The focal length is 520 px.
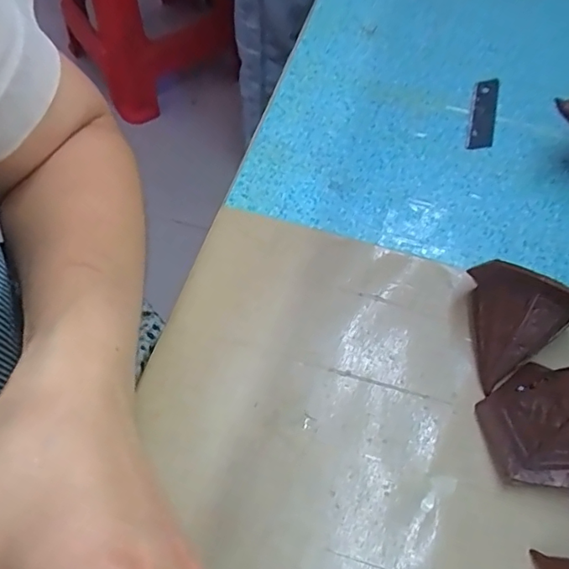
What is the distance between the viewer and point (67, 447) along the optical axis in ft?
0.495

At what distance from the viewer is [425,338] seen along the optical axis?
0.294m

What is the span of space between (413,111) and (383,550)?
0.958 ft

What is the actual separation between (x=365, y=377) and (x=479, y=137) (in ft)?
0.648

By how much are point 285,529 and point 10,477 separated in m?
0.143

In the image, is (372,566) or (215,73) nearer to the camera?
(372,566)

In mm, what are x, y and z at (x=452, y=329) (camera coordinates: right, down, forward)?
(97, 26, 297)

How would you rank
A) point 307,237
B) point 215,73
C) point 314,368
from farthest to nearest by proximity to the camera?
point 215,73 → point 307,237 → point 314,368

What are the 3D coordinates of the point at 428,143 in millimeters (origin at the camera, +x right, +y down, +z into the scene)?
(100, -98, 366)

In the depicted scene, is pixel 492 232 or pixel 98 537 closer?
pixel 98 537

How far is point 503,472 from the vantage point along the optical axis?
24.9 cm

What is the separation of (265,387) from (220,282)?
7.2 centimetres

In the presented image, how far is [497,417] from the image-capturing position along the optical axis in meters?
0.257

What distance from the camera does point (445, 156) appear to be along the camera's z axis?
0.359 metres

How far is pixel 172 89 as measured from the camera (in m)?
1.628

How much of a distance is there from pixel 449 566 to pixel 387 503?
39mm

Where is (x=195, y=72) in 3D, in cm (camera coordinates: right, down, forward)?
(-26.9, -64.3, 162.3)

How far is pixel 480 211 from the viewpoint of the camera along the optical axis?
13.19 inches

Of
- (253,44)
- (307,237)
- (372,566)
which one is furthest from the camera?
(253,44)

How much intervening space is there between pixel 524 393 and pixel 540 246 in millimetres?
112

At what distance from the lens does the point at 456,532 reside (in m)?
0.241

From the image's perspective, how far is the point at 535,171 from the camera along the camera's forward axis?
1.160 feet

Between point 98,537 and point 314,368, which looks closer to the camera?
point 98,537
